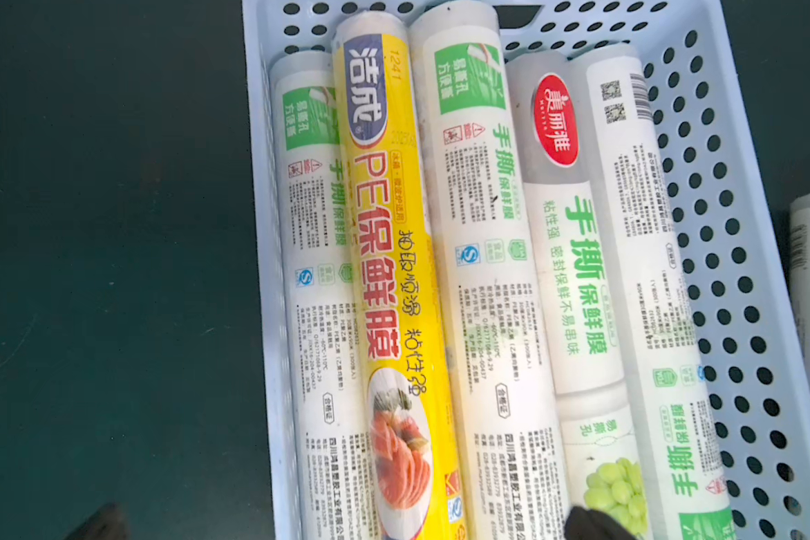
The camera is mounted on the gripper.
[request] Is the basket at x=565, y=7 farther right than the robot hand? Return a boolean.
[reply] True
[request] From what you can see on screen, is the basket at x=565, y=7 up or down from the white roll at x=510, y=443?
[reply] up
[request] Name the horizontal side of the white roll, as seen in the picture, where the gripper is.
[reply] left
